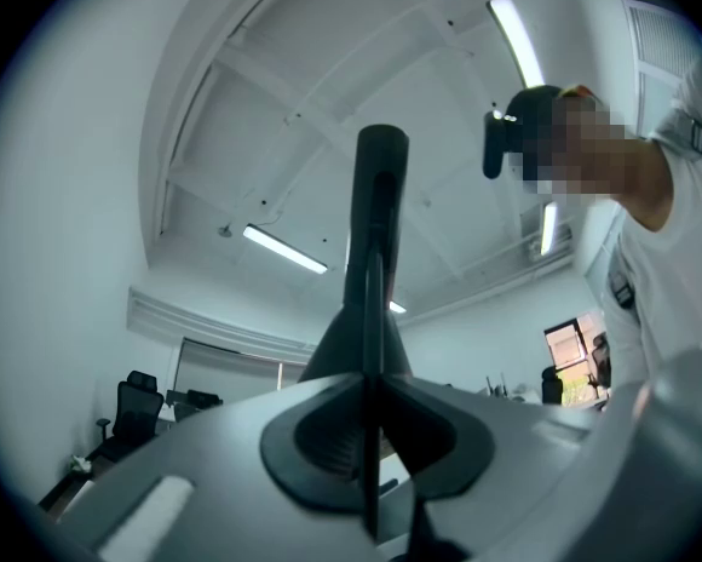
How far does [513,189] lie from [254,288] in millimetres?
4565

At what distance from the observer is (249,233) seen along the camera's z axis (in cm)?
199.5

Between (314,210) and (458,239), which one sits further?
(458,239)

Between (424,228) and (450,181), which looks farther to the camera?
(424,228)

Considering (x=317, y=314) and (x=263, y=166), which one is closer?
(x=263, y=166)

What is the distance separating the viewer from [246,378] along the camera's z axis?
2683 mm

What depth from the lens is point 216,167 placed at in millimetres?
1861

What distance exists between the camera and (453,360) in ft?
11.173

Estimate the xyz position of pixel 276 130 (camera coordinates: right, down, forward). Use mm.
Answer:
(-835, -1637, 1621)

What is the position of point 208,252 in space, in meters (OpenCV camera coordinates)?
(-2.500, -0.511, 2.803)

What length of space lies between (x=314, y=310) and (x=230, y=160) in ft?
9.883

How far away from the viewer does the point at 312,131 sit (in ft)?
5.505

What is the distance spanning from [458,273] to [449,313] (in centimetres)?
103.2

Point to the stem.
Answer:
(373, 322)

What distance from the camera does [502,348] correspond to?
2.774 m

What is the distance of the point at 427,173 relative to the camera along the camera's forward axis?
2.025m

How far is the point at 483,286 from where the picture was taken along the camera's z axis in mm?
3404

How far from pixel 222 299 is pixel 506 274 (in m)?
5.433
